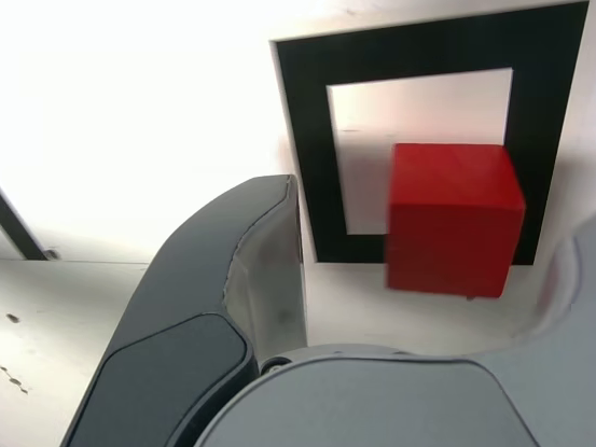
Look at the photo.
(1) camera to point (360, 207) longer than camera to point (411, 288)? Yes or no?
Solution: yes
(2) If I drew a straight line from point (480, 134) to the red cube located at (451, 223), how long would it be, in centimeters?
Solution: about 4.3 cm
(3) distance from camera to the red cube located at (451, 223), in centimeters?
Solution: about 13.2 cm
